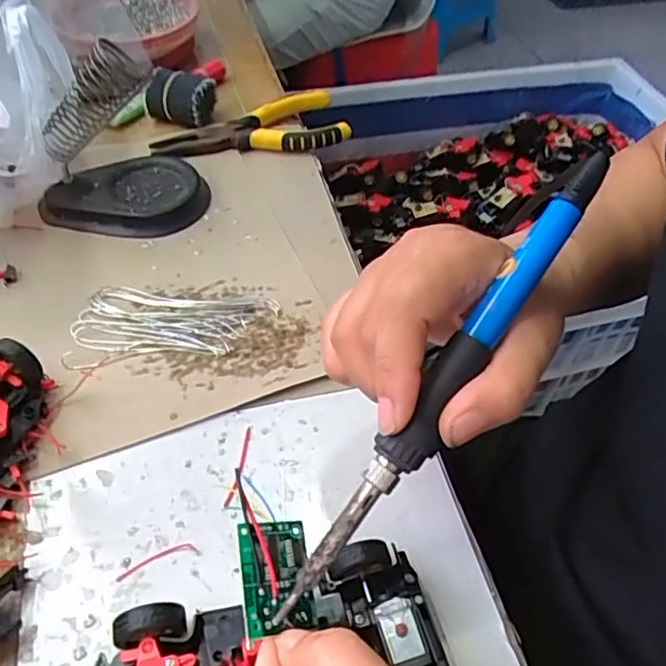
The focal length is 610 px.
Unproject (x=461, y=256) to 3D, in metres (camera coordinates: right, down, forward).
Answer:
(0.047, -0.028, 0.227)

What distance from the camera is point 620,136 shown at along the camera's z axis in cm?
121.3

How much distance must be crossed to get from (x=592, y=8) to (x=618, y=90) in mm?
1349

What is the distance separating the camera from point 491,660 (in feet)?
0.88

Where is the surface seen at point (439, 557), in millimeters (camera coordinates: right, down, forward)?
(50, 106, 290)

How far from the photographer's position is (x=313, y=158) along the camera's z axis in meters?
0.49

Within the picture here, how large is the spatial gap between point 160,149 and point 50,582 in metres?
0.33

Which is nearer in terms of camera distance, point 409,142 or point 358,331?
point 358,331

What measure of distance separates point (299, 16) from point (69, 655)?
1000 mm

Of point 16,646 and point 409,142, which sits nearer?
point 16,646

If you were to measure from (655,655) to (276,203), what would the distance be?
360 millimetres

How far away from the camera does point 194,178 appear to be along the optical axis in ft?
1.48

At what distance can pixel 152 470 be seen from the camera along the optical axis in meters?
0.32

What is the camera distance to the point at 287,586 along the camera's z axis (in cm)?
22.9

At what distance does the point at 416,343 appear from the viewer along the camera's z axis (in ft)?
0.69

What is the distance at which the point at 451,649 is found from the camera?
0.890ft

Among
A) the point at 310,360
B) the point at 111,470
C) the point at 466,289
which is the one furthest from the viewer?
the point at 310,360

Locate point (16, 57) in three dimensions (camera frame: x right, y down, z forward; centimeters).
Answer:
(-20.2, -17.6, 39.3)

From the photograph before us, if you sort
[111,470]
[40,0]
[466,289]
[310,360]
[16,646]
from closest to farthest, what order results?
[466,289]
[16,646]
[111,470]
[310,360]
[40,0]

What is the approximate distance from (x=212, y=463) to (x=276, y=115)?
1.058 feet

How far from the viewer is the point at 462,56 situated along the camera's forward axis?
200.7 cm

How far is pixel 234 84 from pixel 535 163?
0.77m

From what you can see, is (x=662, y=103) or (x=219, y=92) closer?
(x=219, y=92)
